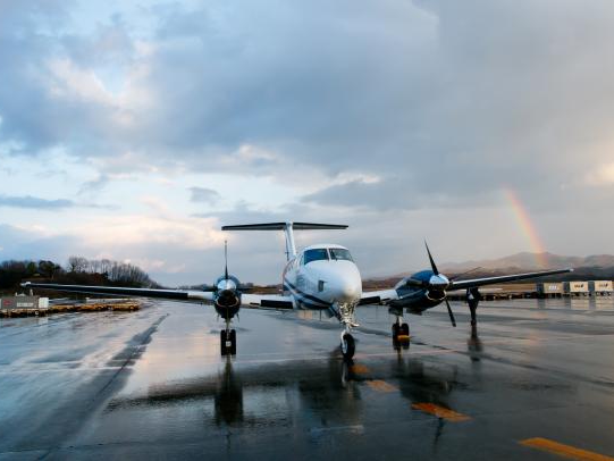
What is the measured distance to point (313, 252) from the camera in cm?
1562

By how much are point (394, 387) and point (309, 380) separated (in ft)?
6.71

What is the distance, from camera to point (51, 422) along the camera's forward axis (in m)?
7.40

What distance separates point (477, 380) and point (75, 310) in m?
51.9

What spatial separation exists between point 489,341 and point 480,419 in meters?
10.6

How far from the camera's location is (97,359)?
14584mm

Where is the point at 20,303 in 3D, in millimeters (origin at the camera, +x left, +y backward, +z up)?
(29660, -47787, -7627)

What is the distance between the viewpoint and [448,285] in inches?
639

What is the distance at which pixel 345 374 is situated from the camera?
437 inches

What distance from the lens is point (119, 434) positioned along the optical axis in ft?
22.0

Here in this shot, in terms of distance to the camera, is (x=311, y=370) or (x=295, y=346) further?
(x=295, y=346)

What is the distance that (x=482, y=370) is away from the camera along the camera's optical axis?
432 inches

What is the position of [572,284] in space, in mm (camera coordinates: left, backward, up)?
(-34437, -58709, -7028)

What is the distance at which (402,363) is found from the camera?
12.4 metres

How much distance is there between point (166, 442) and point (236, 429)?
1.02 meters

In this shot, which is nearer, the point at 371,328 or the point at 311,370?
the point at 311,370

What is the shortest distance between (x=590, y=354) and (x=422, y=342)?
567 centimetres

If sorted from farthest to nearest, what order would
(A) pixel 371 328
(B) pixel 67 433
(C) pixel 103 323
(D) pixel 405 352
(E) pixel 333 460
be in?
1. (C) pixel 103 323
2. (A) pixel 371 328
3. (D) pixel 405 352
4. (B) pixel 67 433
5. (E) pixel 333 460

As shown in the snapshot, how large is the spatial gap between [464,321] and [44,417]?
883 inches

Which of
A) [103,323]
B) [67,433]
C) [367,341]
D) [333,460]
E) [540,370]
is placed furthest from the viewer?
[103,323]

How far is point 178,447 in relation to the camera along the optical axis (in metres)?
6.01

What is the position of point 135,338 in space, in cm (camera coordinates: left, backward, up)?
(783, -2098, -497)
